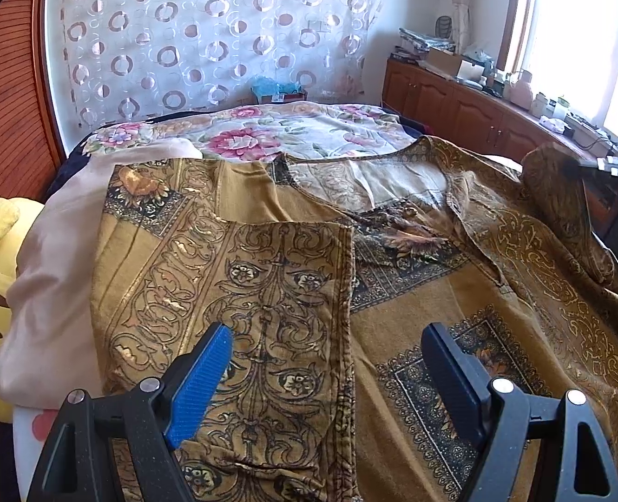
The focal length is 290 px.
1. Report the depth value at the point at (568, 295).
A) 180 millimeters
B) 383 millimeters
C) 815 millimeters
A
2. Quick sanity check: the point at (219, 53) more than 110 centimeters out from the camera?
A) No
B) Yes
B
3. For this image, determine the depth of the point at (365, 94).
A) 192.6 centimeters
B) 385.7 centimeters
A
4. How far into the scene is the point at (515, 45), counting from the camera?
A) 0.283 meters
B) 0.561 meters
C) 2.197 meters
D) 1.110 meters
D
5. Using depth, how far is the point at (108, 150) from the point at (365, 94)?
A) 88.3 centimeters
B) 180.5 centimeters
B
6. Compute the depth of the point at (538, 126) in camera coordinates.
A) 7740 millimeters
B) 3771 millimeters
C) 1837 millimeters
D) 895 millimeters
D
